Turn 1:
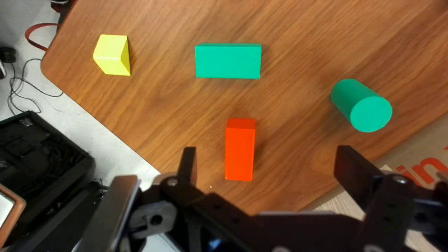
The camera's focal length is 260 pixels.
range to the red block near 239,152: 271 millimeters
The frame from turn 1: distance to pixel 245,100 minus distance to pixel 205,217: 201 millimeters
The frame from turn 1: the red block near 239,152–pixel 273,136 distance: 52 millimeters
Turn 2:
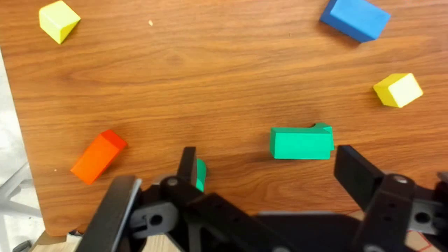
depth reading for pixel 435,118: 348 millimeters
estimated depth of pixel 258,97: 338 millimeters
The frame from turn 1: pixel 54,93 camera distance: 1167 millimeters
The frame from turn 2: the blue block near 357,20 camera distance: 289 millimeters
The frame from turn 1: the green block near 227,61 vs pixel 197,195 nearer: Pixel 197,195
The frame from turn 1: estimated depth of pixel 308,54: 260 millimeters
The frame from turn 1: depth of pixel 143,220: 111 millimeters
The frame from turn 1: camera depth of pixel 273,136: 299 millimeters
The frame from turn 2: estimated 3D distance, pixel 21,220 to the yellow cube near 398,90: 1334 millimeters
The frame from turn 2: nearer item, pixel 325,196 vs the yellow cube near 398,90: The yellow cube near 398,90
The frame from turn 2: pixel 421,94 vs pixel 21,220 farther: Pixel 21,220
